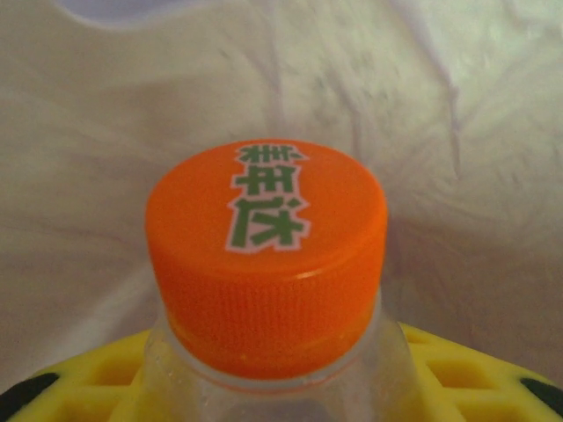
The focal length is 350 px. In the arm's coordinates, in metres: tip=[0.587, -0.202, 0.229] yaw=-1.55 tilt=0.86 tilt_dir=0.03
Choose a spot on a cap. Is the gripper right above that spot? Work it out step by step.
Cap: at (274, 280)
Where the gripper would land: (285, 318)
Error right in the image ≈ -0.001 m
Error up in the image ≈ 0.002 m
Image right, in the arm's axes = (cos(yaw), sin(yaw)) = (cos(-1.55), sin(-1.55)) = (0.021, -1.000)
Image up, in the arm's axes = (-sin(yaw), cos(yaw)) = (1.000, 0.021)
Move = error right · image right + error up · image up = -0.001 · (0.021, -1.000) + 0.002 · (1.000, 0.021) = (0.002, 0.001) m
Target = tip + move = (0.587, -0.202) + (0.002, 0.001) = (0.589, -0.201) m
Length of the move = √(0.002² + 0.001²) = 0.002 m
Lined up (within 0.02 m)? 0.002 < 0.02, so yes
